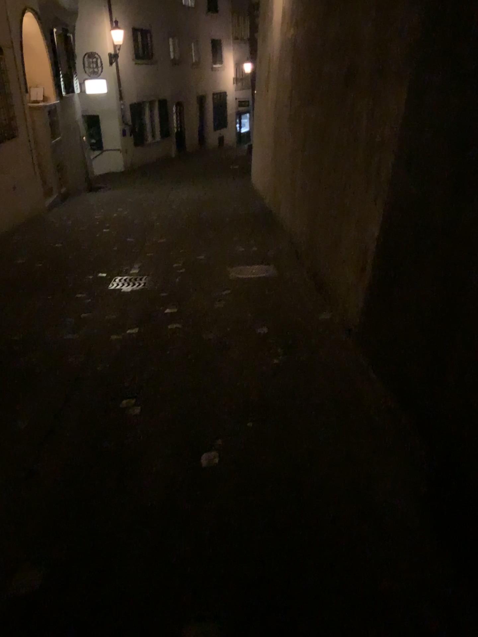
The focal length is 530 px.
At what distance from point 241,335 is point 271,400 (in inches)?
38.8

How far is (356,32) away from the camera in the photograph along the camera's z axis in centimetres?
328

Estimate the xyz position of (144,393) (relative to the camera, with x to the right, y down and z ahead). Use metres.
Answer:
(-0.53, 0.46, 2.98)

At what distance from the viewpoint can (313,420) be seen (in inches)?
101

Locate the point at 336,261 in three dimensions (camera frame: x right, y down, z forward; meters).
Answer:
(0.73, -0.38, 3.94)

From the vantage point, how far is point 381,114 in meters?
2.79

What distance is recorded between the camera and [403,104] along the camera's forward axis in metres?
2.36

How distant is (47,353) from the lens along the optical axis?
3.59 metres

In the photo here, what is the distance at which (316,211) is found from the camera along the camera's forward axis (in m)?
4.68

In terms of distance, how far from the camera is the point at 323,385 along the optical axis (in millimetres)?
2920

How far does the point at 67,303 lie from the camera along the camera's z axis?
4.60 m

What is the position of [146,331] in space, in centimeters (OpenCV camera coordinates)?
(-68, 14, 393)

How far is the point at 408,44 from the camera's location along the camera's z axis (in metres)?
2.33

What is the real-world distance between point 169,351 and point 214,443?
121 cm
